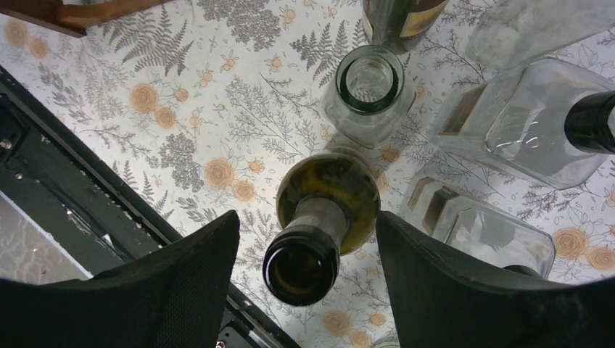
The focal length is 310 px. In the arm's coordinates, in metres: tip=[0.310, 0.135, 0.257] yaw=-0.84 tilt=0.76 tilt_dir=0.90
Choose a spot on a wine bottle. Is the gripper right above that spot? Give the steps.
Wine bottle: pixel (327, 202)
Where the gripper would land: (308, 216)
Offset right in the picture ≈ 0.006 m
Offset up in the picture ≈ 0.002 m
Picture right, in the arm's axes = (cos(yaw), sin(yaw)) = (cos(-0.84), sin(-0.84)) = (0.667, -0.745)
Picture up, in the arm's axes = (-sin(yaw), cos(yaw)) = (0.745, 0.667)
Move = offset right × picture right + offset up × picture up = 0.006 × (0.667, -0.745) + 0.002 × (0.745, 0.667) = (0.005, -0.003) m
Goal = tip + move = (0.310, 0.135) + (0.005, -0.003) = (0.315, 0.132) m
Length of the move = √(0.005² + (-0.003)²) = 0.006 m
Lined up (within 0.02 m)? 0.006 < 0.02, so yes
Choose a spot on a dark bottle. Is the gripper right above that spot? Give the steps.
Dark bottle: pixel (398, 19)
Where the gripper would land: (308, 216)
Offset right in the picture ≈ 0.051 m
Offset up in the picture ≈ 0.132 m
Picture right, in the arm's axes = (cos(yaw), sin(yaw)) = (cos(-0.84), sin(-0.84)) = (0.667, -0.745)
Picture up, in the arm's axes = (-sin(yaw), cos(yaw)) = (0.745, 0.667)
Move = offset right × picture right + offset up × picture up = 0.051 × (0.667, -0.745) + 0.132 × (0.745, 0.667) = (0.132, 0.050) m
Goal = tip + move = (0.310, 0.135) + (0.132, 0.050) = (0.442, 0.185) m
Length of the move = √(0.132² + 0.050²) = 0.141 m
Lined up (within 0.02 m)? 0.141 ≥ 0.02, so no
